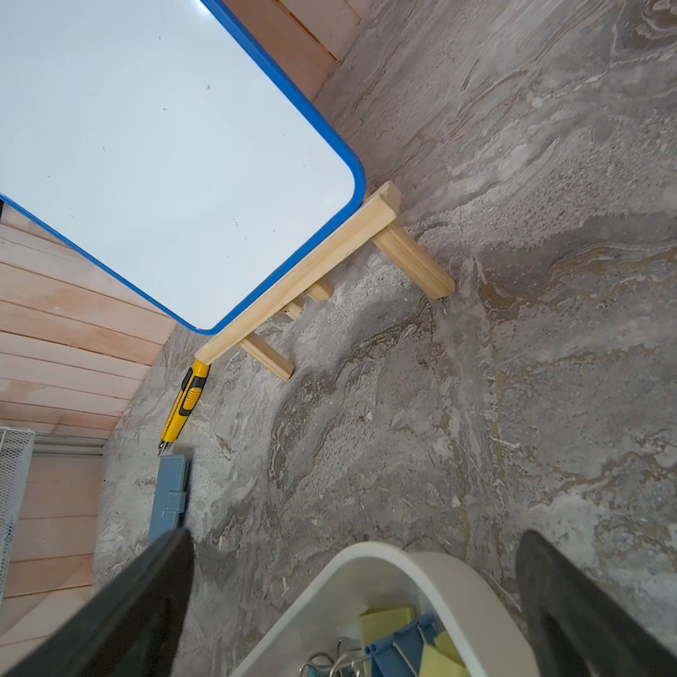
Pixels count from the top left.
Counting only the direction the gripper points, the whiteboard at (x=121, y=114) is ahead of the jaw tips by 17.5 centimeters.
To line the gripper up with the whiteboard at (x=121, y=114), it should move 13.0 centimeters left and 9.6 centimeters up.
